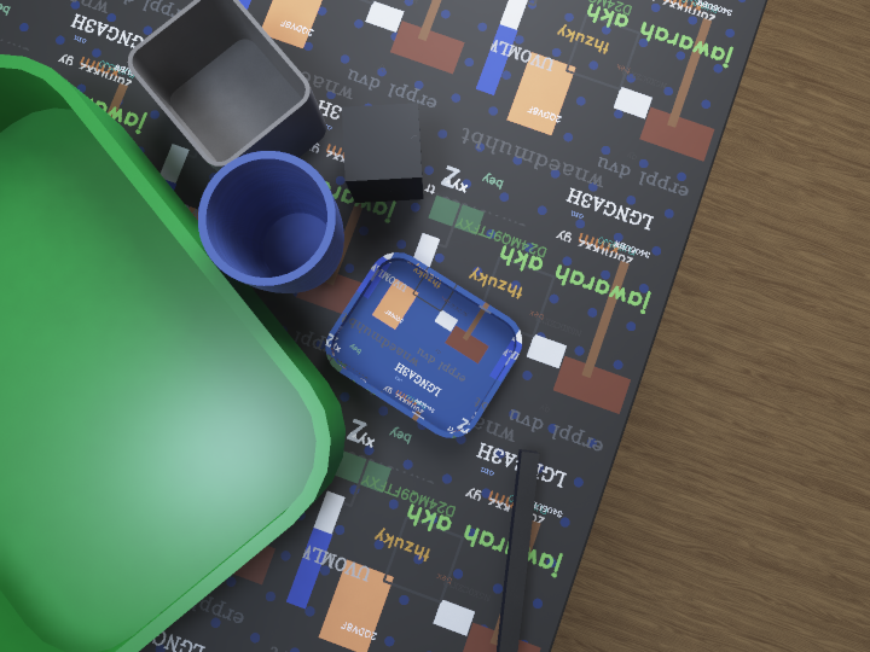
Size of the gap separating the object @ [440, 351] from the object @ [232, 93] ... 0.08 m
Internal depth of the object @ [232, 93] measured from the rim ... 0.05 m
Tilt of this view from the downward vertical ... 5 deg
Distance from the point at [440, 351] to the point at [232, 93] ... 0.21 m
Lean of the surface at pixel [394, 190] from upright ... 0 deg
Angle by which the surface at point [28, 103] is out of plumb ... 0 deg
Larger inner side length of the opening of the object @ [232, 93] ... 0.08 m
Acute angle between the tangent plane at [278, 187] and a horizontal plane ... 84 deg
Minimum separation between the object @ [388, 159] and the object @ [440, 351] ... 0.03 m
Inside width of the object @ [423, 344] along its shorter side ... 0.07 m
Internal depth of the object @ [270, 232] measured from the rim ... 0.07 m
